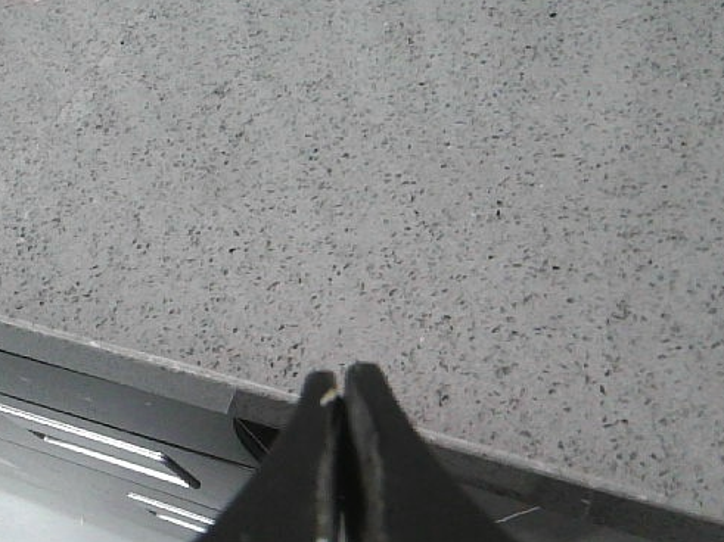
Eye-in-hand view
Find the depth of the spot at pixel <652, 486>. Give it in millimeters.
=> 226
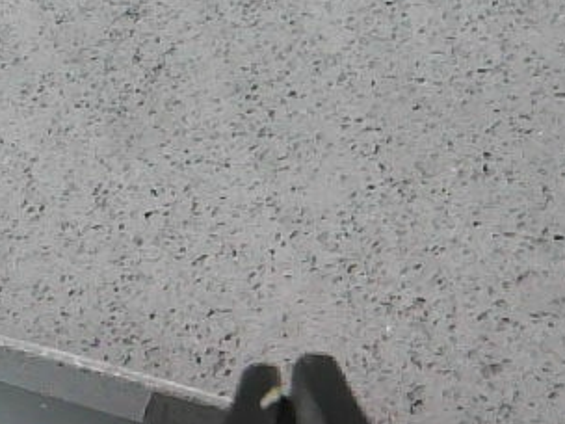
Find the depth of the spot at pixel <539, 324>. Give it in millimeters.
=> 254
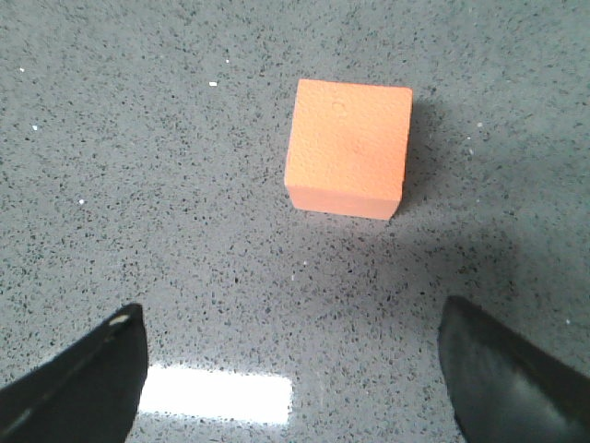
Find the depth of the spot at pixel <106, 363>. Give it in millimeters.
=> 90
